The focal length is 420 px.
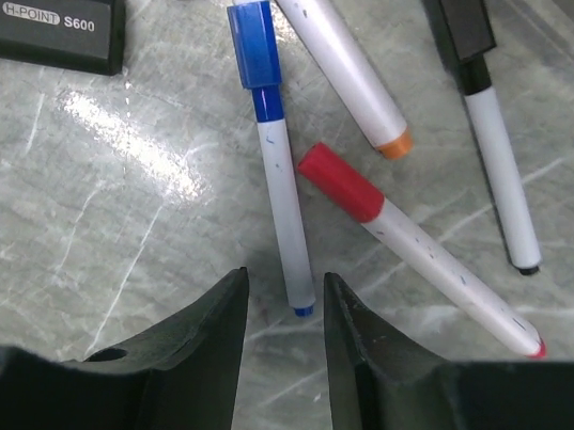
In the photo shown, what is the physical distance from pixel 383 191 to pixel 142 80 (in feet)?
0.29

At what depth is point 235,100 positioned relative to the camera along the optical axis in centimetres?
13.8

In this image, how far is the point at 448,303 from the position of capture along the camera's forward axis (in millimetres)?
161

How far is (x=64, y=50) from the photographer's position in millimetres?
123

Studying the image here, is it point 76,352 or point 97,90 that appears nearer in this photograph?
point 97,90

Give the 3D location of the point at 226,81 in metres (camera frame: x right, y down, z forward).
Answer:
(-0.019, -0.043, 0.136)

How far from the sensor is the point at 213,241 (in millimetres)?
152

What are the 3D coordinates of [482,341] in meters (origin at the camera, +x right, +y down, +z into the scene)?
(0.081, 0.052, 0.167)

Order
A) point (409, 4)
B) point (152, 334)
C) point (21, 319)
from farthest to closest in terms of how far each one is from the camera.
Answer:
point (21, 319), point (409, 4), point (152, 334)

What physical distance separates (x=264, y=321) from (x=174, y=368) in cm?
9.7

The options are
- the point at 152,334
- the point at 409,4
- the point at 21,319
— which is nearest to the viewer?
the point at 152,334

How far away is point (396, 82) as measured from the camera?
5.38 inches

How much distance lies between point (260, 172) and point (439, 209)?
6.6 cm

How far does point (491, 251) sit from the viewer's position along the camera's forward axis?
0.15 m

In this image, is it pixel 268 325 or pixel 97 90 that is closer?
pixel 97 90

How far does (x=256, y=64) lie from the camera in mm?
123

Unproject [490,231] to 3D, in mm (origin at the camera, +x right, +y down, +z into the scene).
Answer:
(76, 6, 152)

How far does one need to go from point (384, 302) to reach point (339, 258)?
0.03 meters

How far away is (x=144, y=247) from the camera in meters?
0.15

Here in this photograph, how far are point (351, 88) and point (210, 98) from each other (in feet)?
0.15

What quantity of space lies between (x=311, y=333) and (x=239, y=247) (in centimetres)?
4.6

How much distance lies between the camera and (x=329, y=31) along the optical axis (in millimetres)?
122

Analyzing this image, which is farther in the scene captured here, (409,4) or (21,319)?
(21,319)
